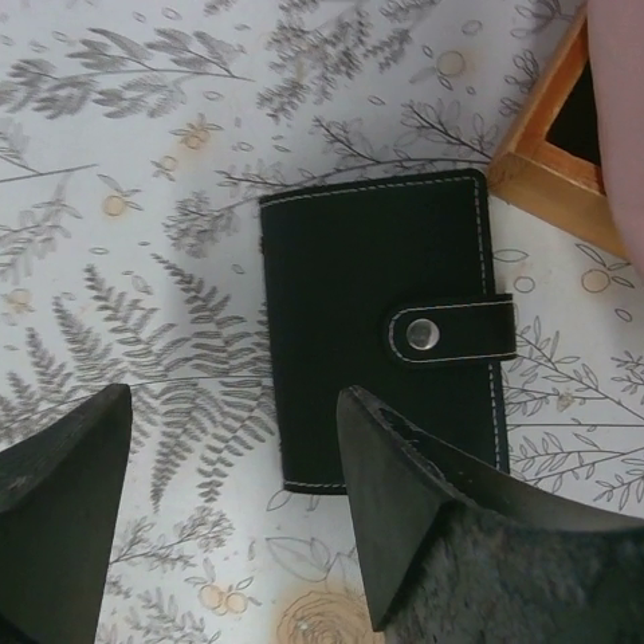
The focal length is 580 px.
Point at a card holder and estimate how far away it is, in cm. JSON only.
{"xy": [391, 315], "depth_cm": 18.7}
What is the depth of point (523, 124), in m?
0.154
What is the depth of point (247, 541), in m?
0.225
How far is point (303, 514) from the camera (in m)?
0.219
